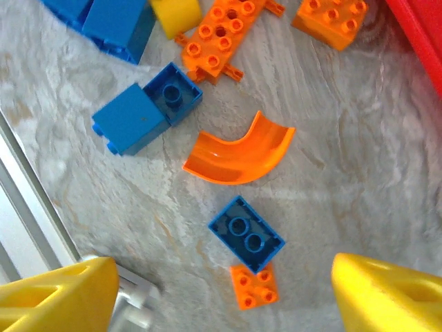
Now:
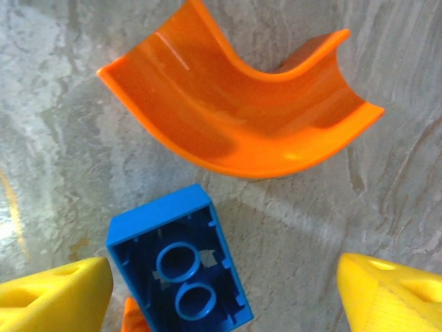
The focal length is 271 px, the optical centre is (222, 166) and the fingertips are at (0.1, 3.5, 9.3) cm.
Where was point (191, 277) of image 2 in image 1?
[247, 231]
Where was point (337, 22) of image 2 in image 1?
[261, 104]
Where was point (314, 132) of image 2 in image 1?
[272, 151]
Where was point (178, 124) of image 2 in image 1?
[217, 173]
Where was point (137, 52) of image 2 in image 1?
[191, 155]
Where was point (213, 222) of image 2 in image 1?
[244, 204]
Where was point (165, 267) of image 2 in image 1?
[234, 230]
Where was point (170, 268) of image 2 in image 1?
[237, 229]
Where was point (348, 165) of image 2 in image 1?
[306, 157]
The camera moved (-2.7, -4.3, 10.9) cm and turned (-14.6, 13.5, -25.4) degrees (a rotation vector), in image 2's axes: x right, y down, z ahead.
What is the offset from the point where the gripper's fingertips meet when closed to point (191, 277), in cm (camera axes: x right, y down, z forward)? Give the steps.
In image 1: (247, 231)
Lens distortion: small
With the camera's turn undone = (247, 231) rotated by (14.6, -13.5, 25.4) degrees = (170, 153)
Shift in y = 153 − 277 = -124 px
Pixels from centre = 153 − 166 = -13 px
Depth = (focal length × move down − pixels from centre × move ahead) ÷ shift = (271 × (-4.3) − (-13) × 10.9) ÷ (-124) = (-1165.3 − (-141.7)) ÷ (-124) = -1023.6 ÷ (-124) = 8.3 cm
Right of the camera = (x − centre x) × depth ÷ focal length = (191 − 222) × 8.3 ÷ 271 = -0.9 cm
Down from the camera = (y − centre y) × depth ÷ focal length = (277 − 166) × 8.3 ÷ 271 = 3.4 cm
Offset = (right, down, depth) − fingertips = (-0.9, 3.4, 8.3) − (0.1, 3.5, 9.3) = (-1.0, -0.1, -1.0) cm
Is that point where the fingertips would close? yes
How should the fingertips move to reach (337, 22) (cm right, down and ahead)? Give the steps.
In image 1: (261, 104)
Lens distortion: small
With the camera's turn undone = (261, 104) rotated by (14.6, -13.5, 25.4) degrees = (240, 40)
Shift in x = 240 − 337 = -97 px
Pixels from centre = 240 − 222 = 18 px
Depth = (focal length × move right − pixels from centre × move ahead) ÷ shift = (271 × (-2.7) − 18 × 10.9) ÷ (-97) = (-731.7 − 196.2) ÷ (-97) = -927.9 ÷ (-97) = 9.6 cm
Right of the camera = (x − centre x) × depth ÷ focal length = (337 − 222) × 9.6 ÷ 271 = 4.1 cm
Down from the camera = (y − centre y) × depth ÷ focal length = (22 − 166) × 9.6 ÷ 271 = -5.1 cm
Offset = (right, down, depth) − fingertips = (4.1, -5.1, 9.6) − (0.1, 3.5, 9.3) = (4.0, -8.6, 0.3) cm
Is that point where the fingertips would close? no
